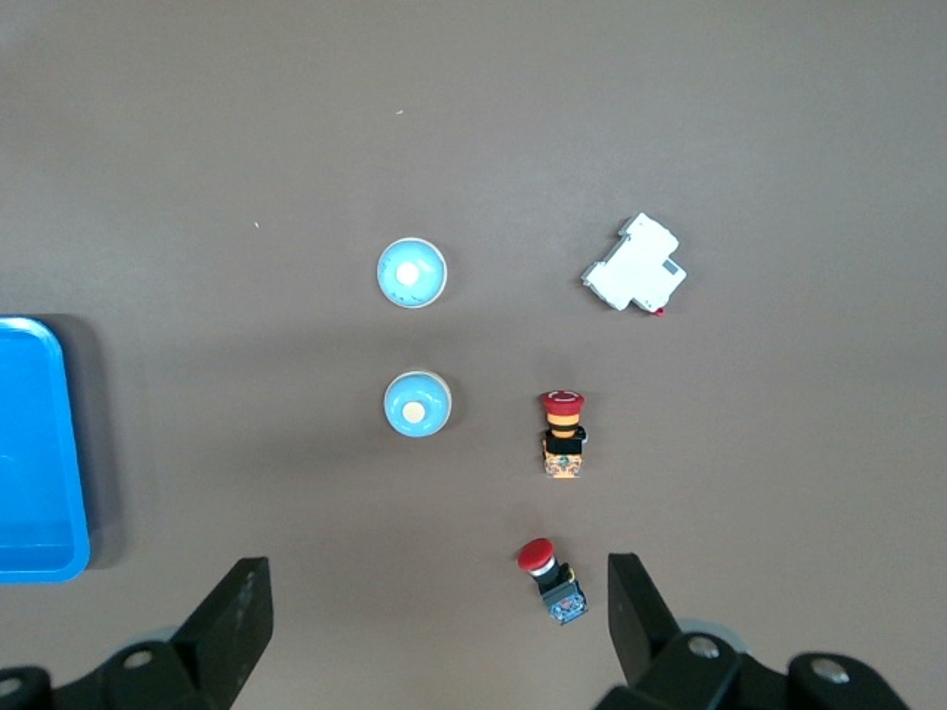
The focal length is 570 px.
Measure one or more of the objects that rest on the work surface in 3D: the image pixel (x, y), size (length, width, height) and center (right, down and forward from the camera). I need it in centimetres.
- blue round cap: [412, 272]; [5.8, 5.8, 3.7]; [-5.4, -7.4, 51.4] cm
- blue round cap: [418, 404]; [5.8, 5.6, 3.8]; [-5.1, 4.3, 53.2] cm
- toy figurine: [564, 440]; [8.1, 3.7, 3.2]; [8.4, 7.5, 53.5] cm
- toy figurine: [558, 586]; [7.9, 3.8, 2.9]; [7.8, 21.9, 56.0] cm

